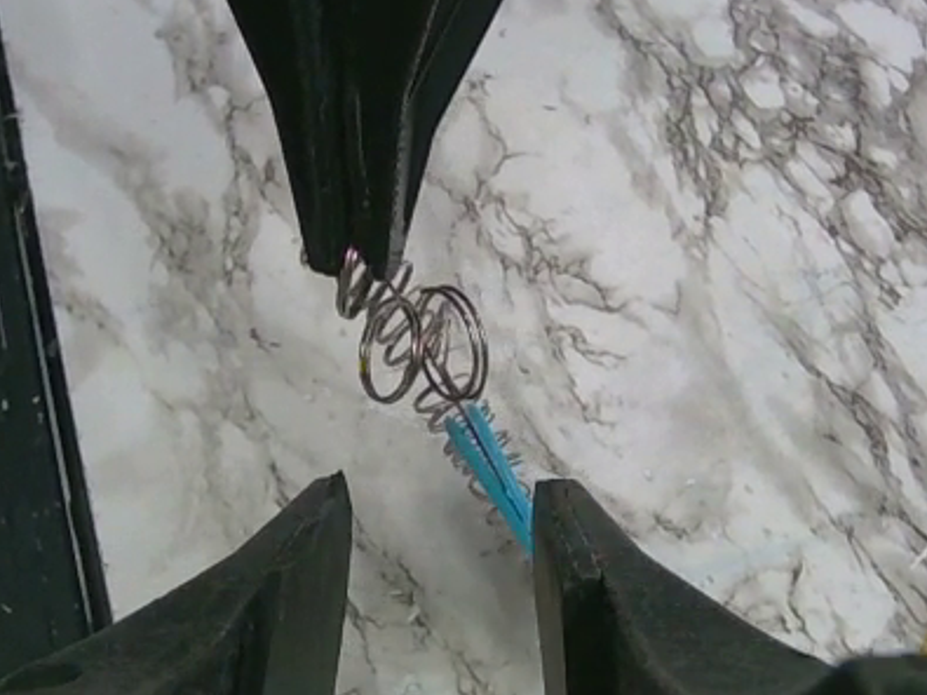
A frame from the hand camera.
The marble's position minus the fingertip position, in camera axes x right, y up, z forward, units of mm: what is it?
174, 94, 293
